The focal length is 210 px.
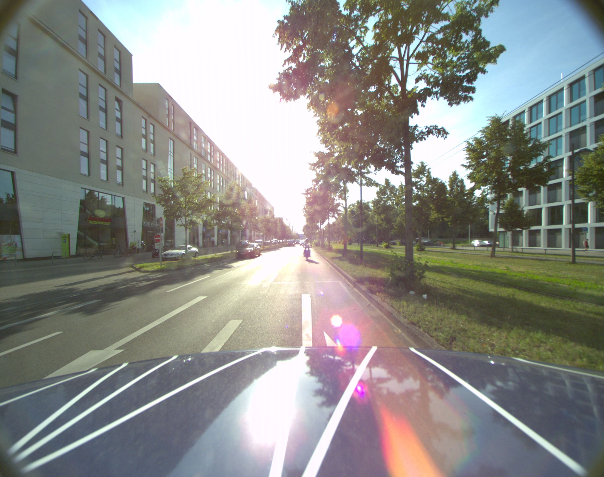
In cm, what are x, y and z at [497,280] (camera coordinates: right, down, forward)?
(718, 146, 784)

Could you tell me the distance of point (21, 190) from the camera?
53.8ft

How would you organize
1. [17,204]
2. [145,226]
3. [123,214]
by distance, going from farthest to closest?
1. [145,226]
2. [123,214]
3. [17,204]

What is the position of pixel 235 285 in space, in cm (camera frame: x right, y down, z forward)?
(-263, 173, 827)

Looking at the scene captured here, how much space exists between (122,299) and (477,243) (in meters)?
71.4

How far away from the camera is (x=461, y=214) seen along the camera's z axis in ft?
107

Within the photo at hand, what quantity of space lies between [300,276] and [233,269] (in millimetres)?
5106

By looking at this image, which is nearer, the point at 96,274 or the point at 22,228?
the point at 96,274

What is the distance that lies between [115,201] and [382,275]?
30336 millimetres

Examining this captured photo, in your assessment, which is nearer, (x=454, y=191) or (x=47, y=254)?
(x=47, y=254)

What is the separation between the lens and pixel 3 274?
11.9m

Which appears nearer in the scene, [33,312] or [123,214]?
[33,312]

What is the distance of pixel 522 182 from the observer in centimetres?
1373

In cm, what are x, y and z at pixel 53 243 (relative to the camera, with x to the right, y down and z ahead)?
(-2177, 18, 1850)

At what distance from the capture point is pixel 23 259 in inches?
656

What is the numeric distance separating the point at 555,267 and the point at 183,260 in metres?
22.6

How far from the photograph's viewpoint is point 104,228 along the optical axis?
24.3 metres

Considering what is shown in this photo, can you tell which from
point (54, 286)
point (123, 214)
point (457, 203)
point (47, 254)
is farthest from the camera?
point (457, 203)

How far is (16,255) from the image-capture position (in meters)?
16.2

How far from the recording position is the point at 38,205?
17.5m

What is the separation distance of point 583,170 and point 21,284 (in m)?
36.8

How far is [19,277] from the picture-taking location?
441 inches

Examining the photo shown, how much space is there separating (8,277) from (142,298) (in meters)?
11.3
